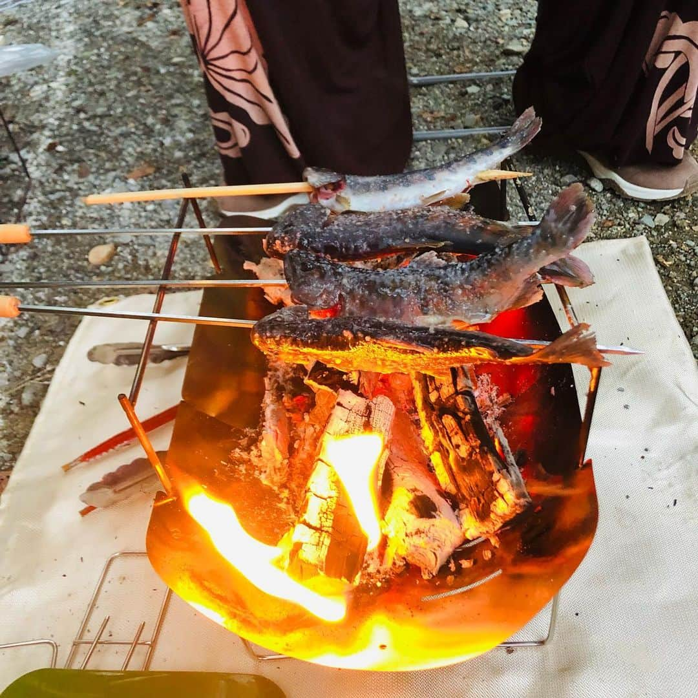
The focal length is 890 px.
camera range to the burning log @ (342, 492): 555 millimetres
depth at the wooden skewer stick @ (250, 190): 585 millimetres
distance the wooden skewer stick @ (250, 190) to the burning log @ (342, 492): 204 millimetres
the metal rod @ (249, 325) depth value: 530 millimetres
